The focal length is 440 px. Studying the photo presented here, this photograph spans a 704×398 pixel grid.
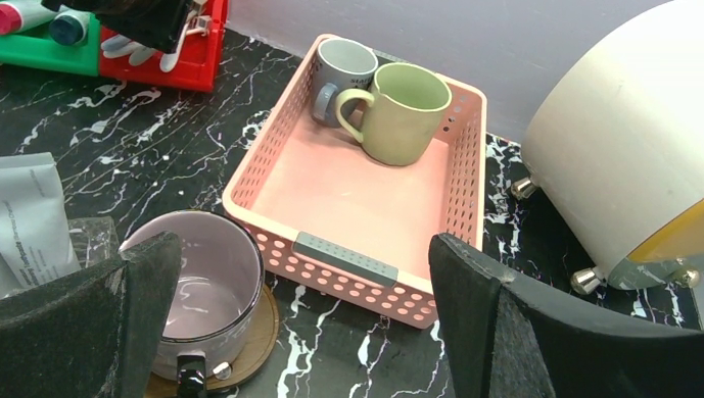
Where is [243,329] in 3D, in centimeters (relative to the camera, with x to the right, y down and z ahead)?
(-6.5, 7.8, 26.3)

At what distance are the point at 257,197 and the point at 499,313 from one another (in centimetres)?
36.9

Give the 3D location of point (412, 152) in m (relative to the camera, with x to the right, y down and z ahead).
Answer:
(0.067, -0.053, 0.505)

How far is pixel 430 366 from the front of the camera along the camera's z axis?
0.39m

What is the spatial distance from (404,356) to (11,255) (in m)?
0.30

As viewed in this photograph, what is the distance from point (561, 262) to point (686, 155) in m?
0.19

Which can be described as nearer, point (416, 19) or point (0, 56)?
point (0, 56)

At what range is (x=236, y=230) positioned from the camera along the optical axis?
285 mm

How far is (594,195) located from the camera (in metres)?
0.42

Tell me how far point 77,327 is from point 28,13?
51.1cm

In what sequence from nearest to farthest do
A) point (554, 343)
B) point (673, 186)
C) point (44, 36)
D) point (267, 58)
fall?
point (554, 343)
point (673, 186)
point (44, 36)
point (267, 58)

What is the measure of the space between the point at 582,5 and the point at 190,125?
46.0cm

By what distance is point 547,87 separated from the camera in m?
0.58

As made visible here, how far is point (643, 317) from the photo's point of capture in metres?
0.49

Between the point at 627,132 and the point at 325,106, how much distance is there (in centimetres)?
27.5

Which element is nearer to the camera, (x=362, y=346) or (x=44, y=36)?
(x=362, y=346)

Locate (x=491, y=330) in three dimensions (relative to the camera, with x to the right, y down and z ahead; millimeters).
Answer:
(30, 28, 98)

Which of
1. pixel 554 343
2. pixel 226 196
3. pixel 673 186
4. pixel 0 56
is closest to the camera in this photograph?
pixel 554 343

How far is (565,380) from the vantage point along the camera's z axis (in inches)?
2.74

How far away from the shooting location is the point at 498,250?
0.49 meters

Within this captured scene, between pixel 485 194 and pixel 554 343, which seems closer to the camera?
pixel 554 343

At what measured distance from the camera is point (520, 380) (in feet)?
0.28

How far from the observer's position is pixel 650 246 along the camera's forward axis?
0.38 meters
